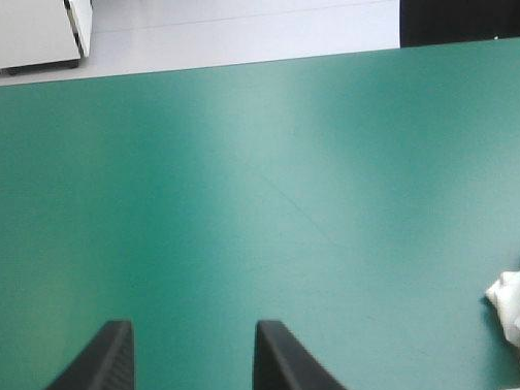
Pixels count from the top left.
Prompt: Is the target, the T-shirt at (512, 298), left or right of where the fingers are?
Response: Easy: right.

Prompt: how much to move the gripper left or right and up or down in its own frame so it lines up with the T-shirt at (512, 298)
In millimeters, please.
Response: Shift 257 mm right and 132 mm down.

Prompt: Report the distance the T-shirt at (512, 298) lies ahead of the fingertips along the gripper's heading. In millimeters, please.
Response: I'd say 261 mm.

